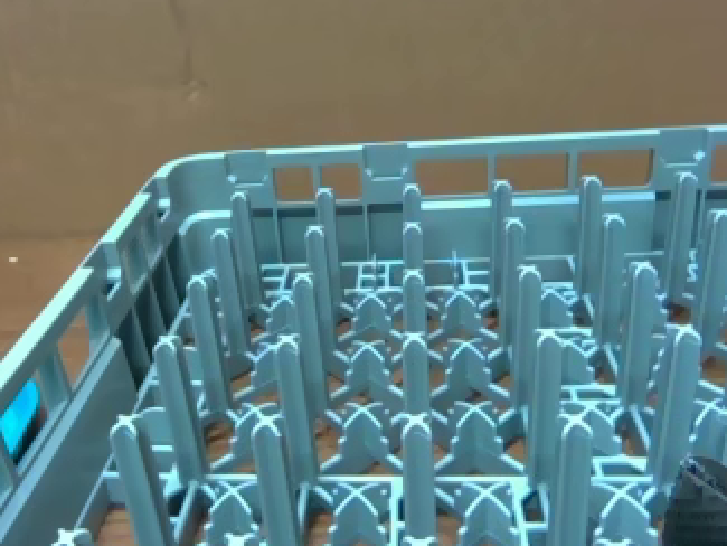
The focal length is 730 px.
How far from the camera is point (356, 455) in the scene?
0.347 m

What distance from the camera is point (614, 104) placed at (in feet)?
1.905

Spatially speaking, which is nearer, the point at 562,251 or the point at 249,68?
the point at 562,251

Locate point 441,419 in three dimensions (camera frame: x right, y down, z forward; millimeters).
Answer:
(37, 71, 363)

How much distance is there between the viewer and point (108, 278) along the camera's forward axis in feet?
1.218

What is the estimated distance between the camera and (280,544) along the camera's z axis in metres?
0.273

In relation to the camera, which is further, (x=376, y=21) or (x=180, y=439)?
(x=376, y=21)

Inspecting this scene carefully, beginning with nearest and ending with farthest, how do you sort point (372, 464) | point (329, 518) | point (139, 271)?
point (329, 518) < point (372, 464) < point (139, 271)

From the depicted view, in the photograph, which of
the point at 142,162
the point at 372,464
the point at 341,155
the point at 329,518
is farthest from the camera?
the point at 142,162

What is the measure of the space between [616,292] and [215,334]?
8.55 inches

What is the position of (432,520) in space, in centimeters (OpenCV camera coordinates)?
(2.7, 10.0, 30.3)

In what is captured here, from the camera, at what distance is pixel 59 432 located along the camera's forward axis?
12.12 inches

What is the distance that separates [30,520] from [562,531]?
7.89 inches

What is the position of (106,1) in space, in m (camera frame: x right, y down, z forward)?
(-0.200, -0.211, 0.539)

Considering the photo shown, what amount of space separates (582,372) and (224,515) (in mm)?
201

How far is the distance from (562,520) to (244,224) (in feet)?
0.949

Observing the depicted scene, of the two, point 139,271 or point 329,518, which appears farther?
point 139,271

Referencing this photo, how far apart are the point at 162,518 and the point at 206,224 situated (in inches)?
9.63

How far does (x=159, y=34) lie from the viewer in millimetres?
552

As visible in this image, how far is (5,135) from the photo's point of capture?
1.943ft

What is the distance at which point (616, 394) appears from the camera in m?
0.378

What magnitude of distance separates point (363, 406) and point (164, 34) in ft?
1.125

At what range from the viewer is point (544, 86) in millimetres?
573
